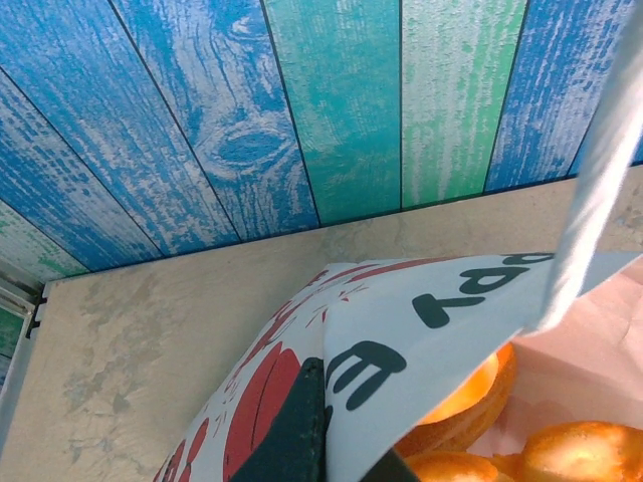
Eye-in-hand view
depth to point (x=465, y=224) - 16.0 in
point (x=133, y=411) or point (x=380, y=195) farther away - Point (x=380, y=195)
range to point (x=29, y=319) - 17.7 in
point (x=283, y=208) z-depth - 16.9 in
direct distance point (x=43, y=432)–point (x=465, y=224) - 17.8 in
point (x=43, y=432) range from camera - 14.0 in
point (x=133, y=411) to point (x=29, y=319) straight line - 8.0 in
